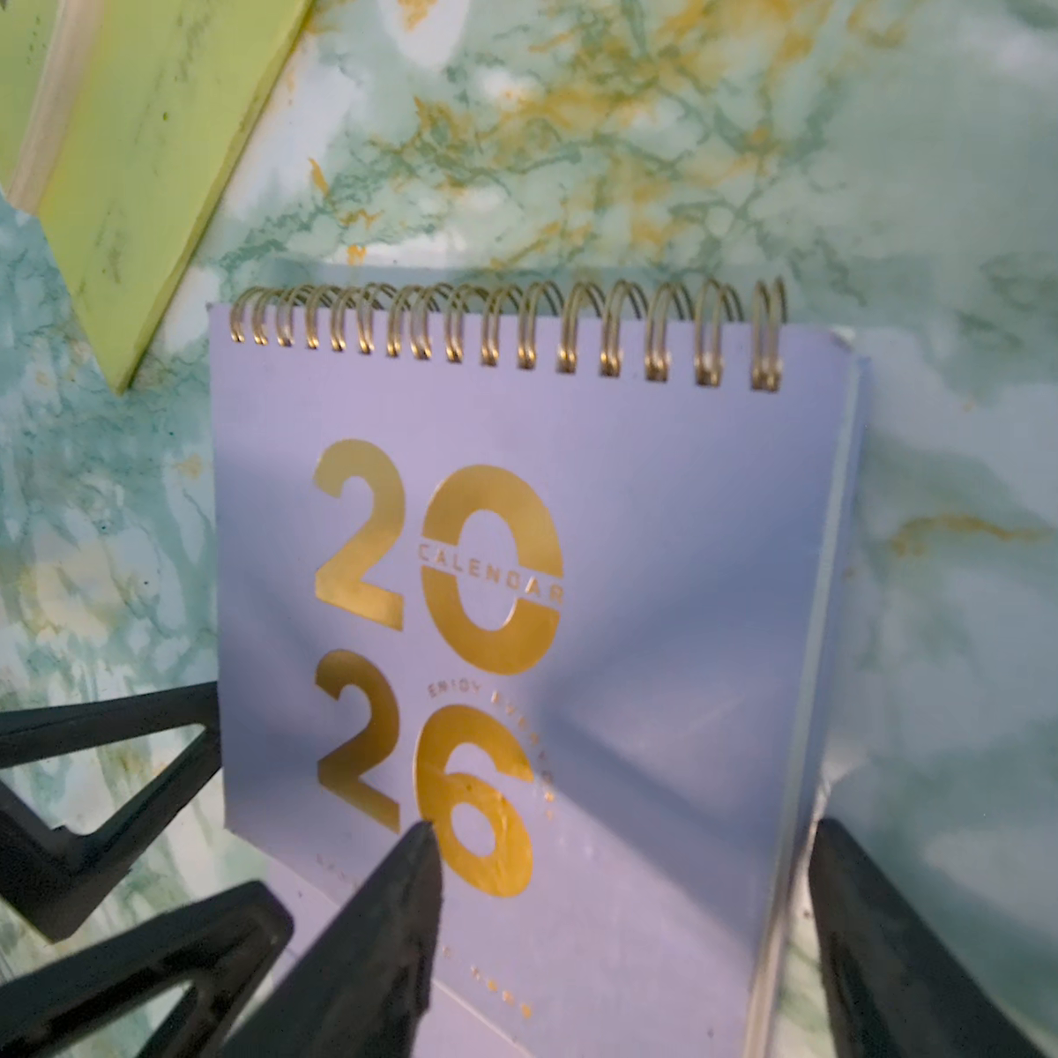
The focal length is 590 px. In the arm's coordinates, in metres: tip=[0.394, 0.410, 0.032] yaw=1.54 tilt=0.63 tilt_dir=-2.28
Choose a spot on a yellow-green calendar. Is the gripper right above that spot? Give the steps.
Yellow-green calendar: at (124, 138)
Spot straight below the gripper: (631, 833)
Error right in the picture ≈ -0.181 m
Error up in the picture ≈ 0.151 m
Picture right, in the arm's axes = (cos(yaw), sin(yaw)) = (cos(1.54), sin(1.54)) = (0.031, 1.000)
Picture up, in the arm's axes = (-sin(yaw), cos(yaw)) = (-1.000, 0.031)
Move = error right × picture right + error up × picture up = -0.181 × (0.031, 1.000) + 0.151 × (-1.000, 0.031) = (-0.157, -0.176) m
Goal = tip + move = (0.394, 0.410) + (-0.157, -0.176) = (0.237, 0.234) m
Length of the move = √((-0.157)² + (-0.176)²) = 0.236 m
Lined up (within 0.02 m)? 0.236 ≥ 0.02, so no
